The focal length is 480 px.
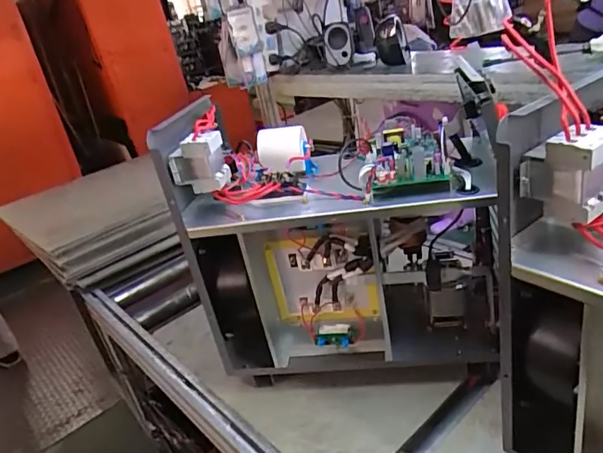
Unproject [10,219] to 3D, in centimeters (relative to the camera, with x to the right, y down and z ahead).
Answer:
(-91.2, -2.1, 158.0)

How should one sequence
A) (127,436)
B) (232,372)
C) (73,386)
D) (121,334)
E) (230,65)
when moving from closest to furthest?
1. (232,372)
2. (121,334)
3. (230,65)
4. (127,436)
5. (73,386)

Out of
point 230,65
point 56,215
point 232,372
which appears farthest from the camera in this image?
point 56,215

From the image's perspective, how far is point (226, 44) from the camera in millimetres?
1295

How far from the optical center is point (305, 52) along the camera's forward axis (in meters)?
1.437

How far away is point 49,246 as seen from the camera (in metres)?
1.351

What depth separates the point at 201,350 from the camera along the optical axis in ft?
3.255

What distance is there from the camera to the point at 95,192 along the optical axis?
5.869ft

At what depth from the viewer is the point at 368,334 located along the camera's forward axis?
828 millimetres

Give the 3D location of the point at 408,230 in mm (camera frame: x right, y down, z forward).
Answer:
(159, 6, 709)

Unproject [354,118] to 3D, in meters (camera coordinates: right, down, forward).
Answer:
(0.181, -0.365, 1.625)

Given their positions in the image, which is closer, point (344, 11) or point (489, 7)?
point (489, 7)

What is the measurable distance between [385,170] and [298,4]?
2.942ft

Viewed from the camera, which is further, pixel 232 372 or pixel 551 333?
pixel 232 372

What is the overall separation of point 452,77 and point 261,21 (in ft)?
2.218

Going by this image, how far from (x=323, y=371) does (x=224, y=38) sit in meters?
0.917

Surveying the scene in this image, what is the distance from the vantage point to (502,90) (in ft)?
2.838

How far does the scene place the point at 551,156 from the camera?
42.3 centimetres

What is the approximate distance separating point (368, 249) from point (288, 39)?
0.945 meters

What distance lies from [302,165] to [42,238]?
0.984 metres

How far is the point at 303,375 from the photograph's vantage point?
84.5 centimetres

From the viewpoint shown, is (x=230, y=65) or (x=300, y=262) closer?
(x=300, y=262)

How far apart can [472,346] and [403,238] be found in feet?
0.742
